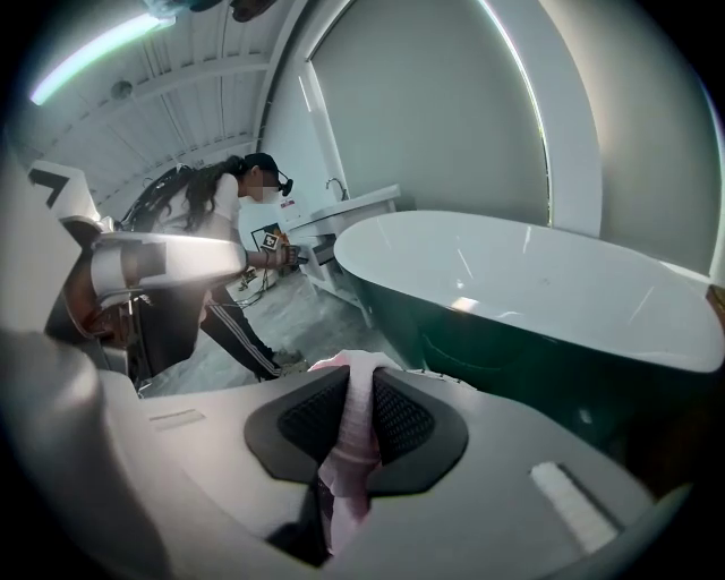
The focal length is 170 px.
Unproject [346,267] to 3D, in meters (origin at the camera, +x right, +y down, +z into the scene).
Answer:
(-0.041, -0.035, 0.394)

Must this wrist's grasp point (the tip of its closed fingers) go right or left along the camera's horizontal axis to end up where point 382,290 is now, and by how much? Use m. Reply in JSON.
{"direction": "right", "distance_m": 0.042}

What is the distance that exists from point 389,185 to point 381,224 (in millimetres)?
644

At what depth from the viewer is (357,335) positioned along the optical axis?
106.0 centimetres

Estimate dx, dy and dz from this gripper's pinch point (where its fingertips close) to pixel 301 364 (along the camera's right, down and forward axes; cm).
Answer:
(-34.8, 41.3, 78.4)

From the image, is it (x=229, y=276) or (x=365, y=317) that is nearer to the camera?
(x=229, y=276)

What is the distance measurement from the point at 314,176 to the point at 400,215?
4.398ft

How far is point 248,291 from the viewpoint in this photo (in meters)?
2.670

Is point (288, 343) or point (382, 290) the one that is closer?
point (382, 290)

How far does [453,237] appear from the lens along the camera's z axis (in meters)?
0.701

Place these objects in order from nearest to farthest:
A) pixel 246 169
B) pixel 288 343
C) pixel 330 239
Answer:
pixel 246 169
pixel 330 239
pixel 288 343

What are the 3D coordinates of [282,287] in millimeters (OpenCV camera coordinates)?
(-1179, 64, 2338)

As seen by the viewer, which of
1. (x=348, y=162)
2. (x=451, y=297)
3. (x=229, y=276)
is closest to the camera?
(x=229, y=276)

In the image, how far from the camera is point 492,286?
63.5 centimetres

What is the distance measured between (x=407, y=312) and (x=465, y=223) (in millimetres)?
619

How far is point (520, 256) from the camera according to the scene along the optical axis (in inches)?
20.55

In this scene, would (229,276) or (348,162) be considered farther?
(348,162)

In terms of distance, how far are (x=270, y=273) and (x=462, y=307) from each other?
9.480 feet

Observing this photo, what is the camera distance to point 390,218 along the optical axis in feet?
2.553

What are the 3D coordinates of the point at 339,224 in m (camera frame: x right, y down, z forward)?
(-0.121, -0.286, 0.813)

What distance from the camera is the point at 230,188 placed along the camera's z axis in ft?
1.682

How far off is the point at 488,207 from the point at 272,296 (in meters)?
2.438

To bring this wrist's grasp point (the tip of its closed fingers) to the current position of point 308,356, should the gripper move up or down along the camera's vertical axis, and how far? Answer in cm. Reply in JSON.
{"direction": "down", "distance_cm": 41.2}

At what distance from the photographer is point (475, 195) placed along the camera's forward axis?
766mm

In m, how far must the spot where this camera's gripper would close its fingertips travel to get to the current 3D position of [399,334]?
0.306

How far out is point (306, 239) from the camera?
1.220m
